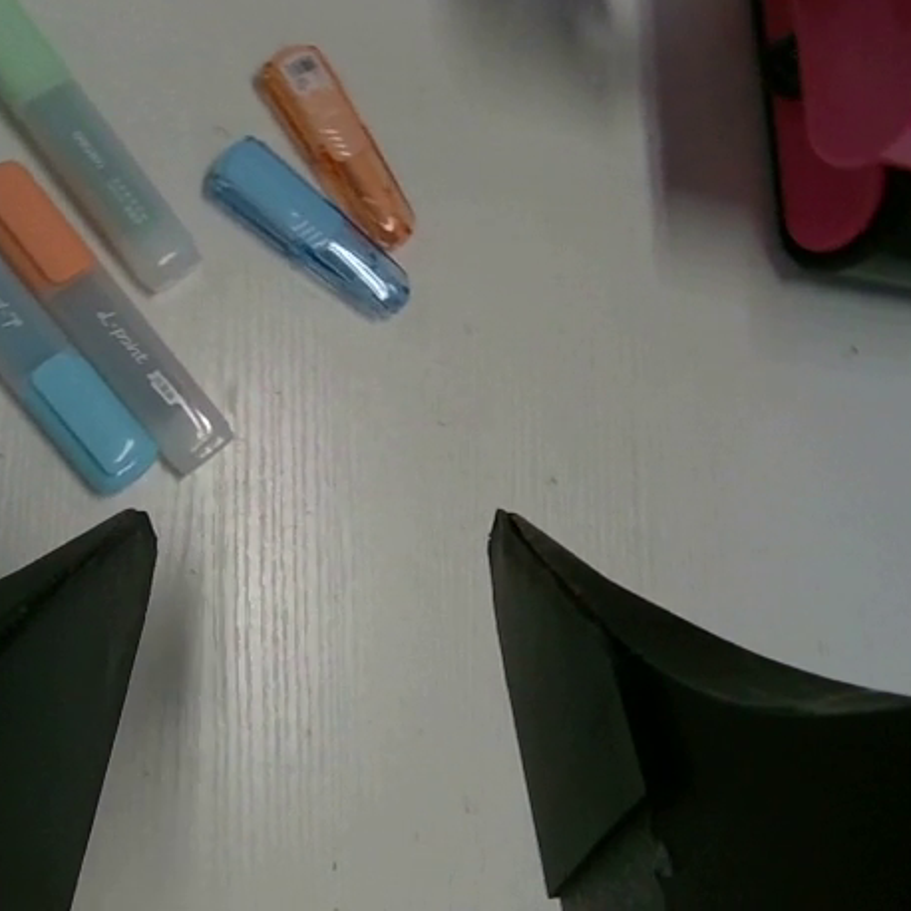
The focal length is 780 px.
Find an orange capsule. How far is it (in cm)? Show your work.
Position in the image: (301, 86)
Endpoints: (279, 54), (402, 242)
Span in pixels = √((402 - 279)² + (242 - 54)²) = 225 px
Actual span ≈ 8.4 cm
Distance = focal length · actual span / span in pixels = 780 · 8.4 / 225 = 29.1 cm
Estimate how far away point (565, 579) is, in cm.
10.8
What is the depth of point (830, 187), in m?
0.36
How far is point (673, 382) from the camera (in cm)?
35.0
